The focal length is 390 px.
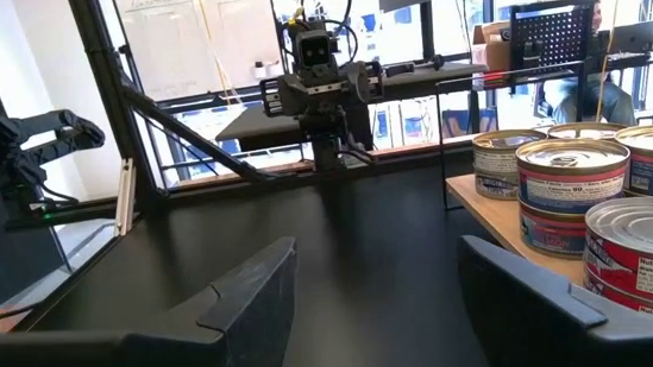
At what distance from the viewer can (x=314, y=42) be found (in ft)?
1.90

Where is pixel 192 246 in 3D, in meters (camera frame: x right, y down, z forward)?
(-0.192, 0.090, 0.563)

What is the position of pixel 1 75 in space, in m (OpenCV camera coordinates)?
(-1.961, -0.654, 2.424)

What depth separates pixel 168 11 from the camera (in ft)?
10.11

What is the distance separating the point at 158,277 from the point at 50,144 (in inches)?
14.36

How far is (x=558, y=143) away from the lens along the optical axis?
0.35m

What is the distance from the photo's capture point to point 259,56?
310.2 cm

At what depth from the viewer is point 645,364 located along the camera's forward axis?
4.6 cm

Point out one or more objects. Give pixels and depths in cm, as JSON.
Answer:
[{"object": "tins", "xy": [625, 209], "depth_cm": 25.6}]

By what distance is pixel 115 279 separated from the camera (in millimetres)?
506

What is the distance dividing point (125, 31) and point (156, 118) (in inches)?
118.71

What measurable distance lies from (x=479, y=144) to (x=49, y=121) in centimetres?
68.5

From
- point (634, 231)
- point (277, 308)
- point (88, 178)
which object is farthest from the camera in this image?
point (88, 178)

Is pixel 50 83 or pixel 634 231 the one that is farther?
pixel 50 83

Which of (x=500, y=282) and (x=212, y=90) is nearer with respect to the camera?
(x=500, y=282)

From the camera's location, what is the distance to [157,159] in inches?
30.55

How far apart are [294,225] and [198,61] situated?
2.96m

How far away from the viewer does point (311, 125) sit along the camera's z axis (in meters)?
0.73
